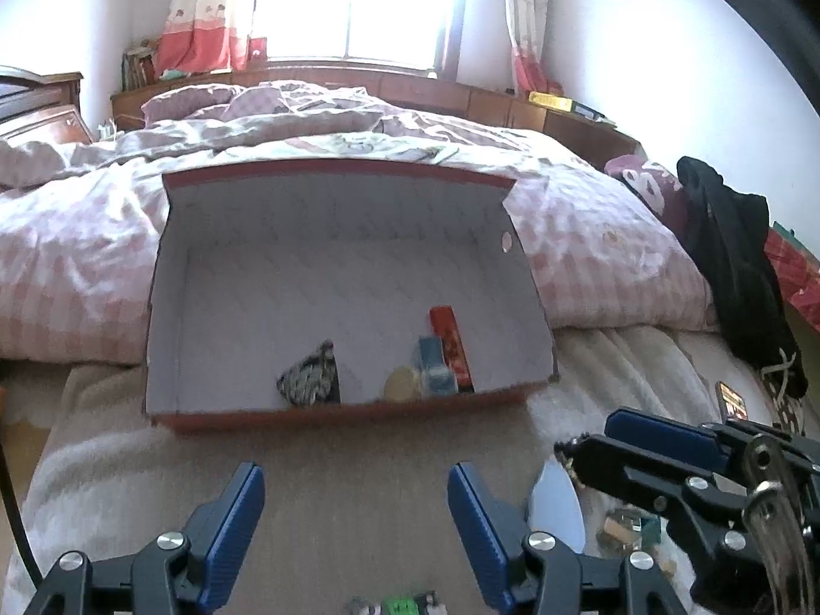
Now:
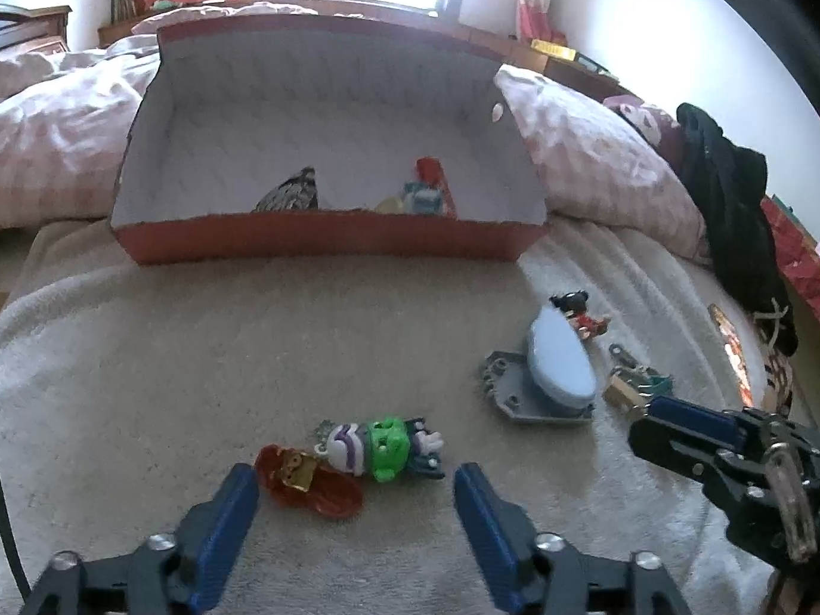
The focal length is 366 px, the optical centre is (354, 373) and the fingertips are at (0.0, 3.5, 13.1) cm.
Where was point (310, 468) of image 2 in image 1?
out of view
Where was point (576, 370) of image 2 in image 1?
[571, 526]
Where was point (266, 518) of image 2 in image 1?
out of view
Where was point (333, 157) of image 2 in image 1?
[348, 311]
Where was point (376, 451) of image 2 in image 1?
out of view
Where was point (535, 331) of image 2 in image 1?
[535, 499]
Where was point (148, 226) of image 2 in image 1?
[183, 416]
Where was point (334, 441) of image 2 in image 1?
out of view
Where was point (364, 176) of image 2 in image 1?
[379, 334]
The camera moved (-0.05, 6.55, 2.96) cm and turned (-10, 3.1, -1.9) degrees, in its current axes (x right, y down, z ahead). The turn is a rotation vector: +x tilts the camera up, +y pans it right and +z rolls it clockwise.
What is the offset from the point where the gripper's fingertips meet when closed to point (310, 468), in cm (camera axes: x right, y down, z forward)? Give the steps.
Match in image 1: out of view, so can't triangulate
Depth ~ 12.4 cm
Right of the camera = (x - centre x) * depth / focal length = (310 - 354) * 12.4 / 366 = -1.5 cm
Down from the camera = (y - centre y) * depth / focal length = (468 - 373) * 12.4 / 366 = 3.2 cm
From the fingertips = (right, down, depth) - fingertips = (-1.5, 3.2, 12.4) - (0.0, 3.5, 13.1) = (-1.5, -0.3, -0.7) cm
Between the fingers? yes
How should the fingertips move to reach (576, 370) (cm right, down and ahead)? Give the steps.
Match in image 1: (571, 526)
Lens distortion: too large to triangulate
Depth ~ 16.1 cm
Right of the camera ~ 11.2 cm
Down from the camera ~ -0.1 cm
From the fingertips = (right, down, depth) - fingertips = (11.2, -0.1, 16.1) - (0.0, 3.5, 13.1) = (11.2, -3.6, 3.0) cm
Between the fingers? no
